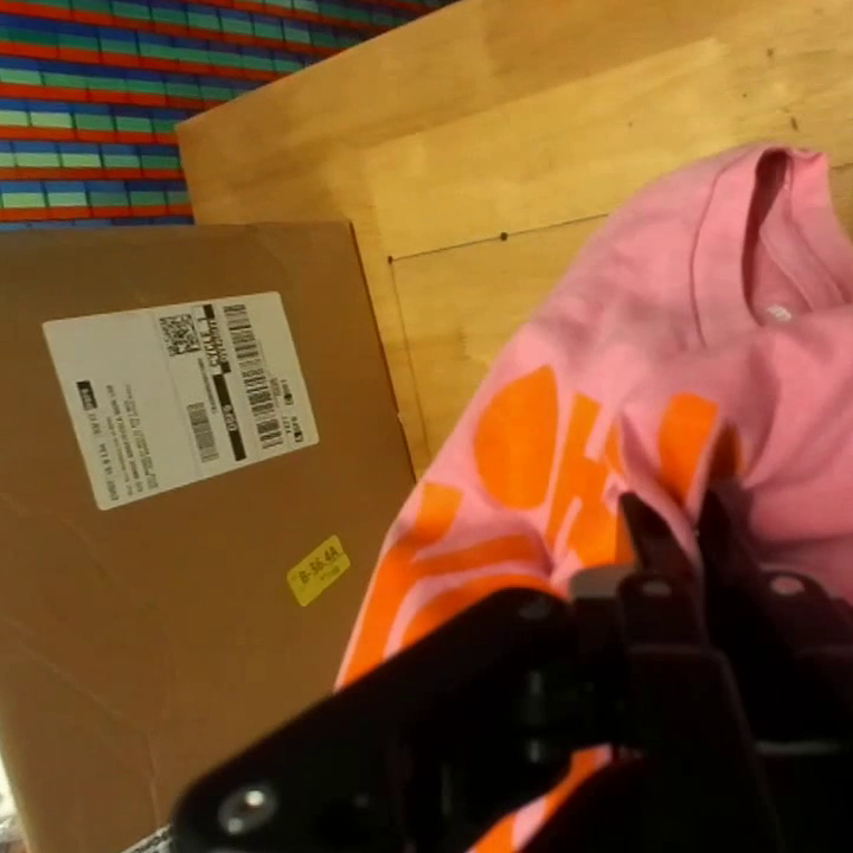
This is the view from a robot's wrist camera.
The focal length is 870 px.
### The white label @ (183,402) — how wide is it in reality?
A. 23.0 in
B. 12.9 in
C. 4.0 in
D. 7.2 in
C.

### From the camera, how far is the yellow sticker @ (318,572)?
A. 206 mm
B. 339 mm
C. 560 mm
C.

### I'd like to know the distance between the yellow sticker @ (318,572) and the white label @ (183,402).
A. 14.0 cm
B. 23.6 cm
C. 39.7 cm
A.

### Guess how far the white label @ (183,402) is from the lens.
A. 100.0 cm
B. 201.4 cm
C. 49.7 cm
C.

